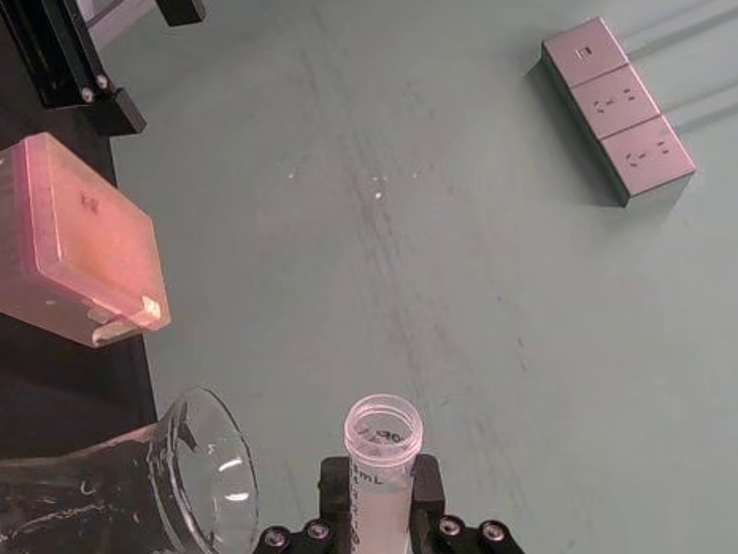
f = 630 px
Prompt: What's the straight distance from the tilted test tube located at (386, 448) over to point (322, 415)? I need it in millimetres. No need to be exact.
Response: 659 mm

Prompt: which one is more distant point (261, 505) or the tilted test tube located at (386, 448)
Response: point (261, 505)

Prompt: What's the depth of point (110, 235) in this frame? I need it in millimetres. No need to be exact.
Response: 357 mm

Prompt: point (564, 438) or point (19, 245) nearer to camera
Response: point (19, 245)

